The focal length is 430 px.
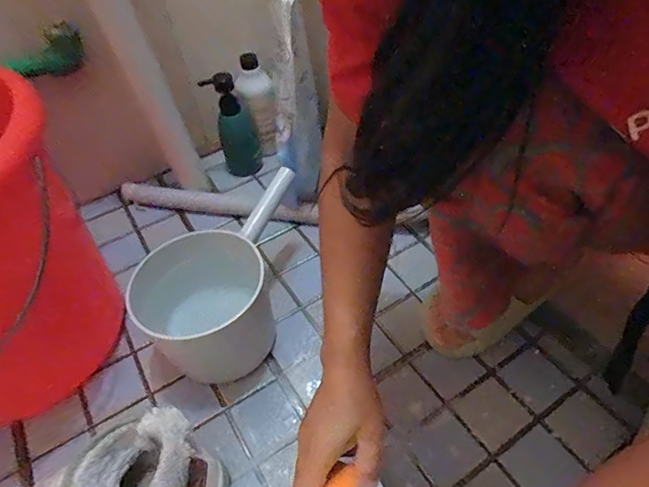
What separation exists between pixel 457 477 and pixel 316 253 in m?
0.372

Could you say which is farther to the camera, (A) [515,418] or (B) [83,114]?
(B) [83,114]

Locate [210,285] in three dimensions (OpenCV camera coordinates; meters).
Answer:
(-0.154, 0.058, 0.590)

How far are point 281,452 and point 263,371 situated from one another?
0.103m

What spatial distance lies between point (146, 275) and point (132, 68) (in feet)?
1.267

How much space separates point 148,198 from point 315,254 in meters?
0.319

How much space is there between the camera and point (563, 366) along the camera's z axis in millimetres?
523

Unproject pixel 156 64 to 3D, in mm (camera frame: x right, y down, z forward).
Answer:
(-282, -298, 759)

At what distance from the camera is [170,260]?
21.84 inches

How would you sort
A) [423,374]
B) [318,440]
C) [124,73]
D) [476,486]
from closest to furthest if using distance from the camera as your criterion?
[318,440] → [476,486] → [423,374] → [124,73]

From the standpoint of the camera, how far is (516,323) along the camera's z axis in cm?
54.3

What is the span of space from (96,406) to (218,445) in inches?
6.56

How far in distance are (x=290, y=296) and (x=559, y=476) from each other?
1.298 ft

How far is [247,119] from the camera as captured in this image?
0.772 metres

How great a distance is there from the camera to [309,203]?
0.717 metres

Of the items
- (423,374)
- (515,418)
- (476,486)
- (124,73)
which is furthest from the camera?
(124,73)

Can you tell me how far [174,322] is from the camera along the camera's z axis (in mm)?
563

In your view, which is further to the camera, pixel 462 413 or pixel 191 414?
pixel 191 414

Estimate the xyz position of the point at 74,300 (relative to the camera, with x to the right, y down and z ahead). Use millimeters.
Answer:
(-333, 77, 589)

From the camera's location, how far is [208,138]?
849 millimetres

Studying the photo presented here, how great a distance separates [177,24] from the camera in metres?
0.770

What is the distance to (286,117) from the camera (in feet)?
2.013

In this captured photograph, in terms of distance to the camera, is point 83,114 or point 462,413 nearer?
point 462,413
